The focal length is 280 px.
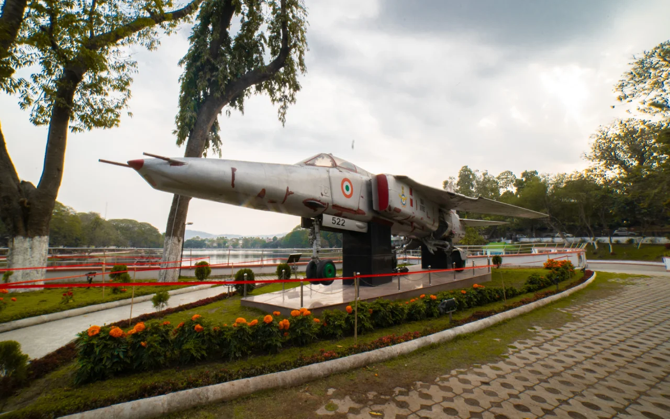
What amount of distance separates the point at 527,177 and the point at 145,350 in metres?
72.0

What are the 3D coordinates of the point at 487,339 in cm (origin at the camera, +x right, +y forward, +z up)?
(283, 525, -241)

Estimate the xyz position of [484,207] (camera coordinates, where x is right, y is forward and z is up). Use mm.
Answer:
(5966, 11297, 73)

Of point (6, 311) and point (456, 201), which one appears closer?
point (6, 311)

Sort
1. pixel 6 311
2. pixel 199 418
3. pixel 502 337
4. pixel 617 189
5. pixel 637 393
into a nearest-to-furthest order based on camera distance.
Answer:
1. pixel 199 418
2. pixel 637 393
3. pixel 502 337
4. pixel 6 311
5. pixel 617 189

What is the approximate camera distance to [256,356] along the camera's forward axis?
427cm

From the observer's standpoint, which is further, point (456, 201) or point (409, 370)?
point (456, 201)

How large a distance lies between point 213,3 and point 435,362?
1608cm

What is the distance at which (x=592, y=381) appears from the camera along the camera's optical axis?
3.57 m

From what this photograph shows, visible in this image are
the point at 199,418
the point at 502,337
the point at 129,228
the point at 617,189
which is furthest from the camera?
the point at 129,228

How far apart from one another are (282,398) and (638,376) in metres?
4.64

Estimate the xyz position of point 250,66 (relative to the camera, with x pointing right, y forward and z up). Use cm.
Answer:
(-434, 1453, 735)

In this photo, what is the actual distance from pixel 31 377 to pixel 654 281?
794 inches

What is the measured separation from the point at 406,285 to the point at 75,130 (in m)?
13.3

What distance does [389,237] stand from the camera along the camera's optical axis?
907 cm

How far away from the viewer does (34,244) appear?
984cm

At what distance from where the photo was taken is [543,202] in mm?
44312

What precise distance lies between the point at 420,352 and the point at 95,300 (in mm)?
8647

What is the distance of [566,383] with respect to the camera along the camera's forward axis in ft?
11.5

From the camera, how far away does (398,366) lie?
4.03m

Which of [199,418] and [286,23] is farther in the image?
[286,23]

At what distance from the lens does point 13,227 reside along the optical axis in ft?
31.4

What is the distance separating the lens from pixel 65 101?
10.0 metres
